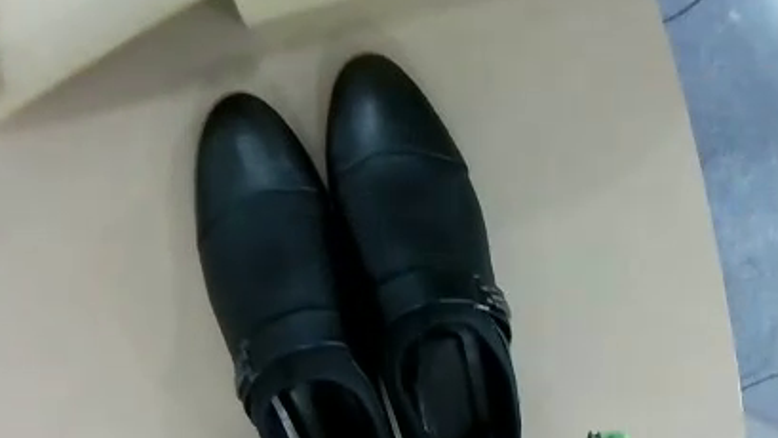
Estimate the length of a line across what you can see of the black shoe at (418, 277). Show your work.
True span ≈ 6.3 cm
Opposite edges: (377, 288), (489, 259)
Apparent span = √((489 - 377)² + (288 - 259)²) = 116 px
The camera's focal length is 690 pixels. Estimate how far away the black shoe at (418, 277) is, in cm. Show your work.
Distance from the camera = focal length × true span / apparent span = 690 × 6.3 / 116 = 37.5 cm
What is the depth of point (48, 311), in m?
0.45
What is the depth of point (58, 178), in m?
0.44
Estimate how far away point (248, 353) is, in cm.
36.8
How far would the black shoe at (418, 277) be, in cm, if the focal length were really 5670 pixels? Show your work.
Distance from the camera = focal length × true span / apparent span = 5670 × 6.3 / 116 = 307.9 cm
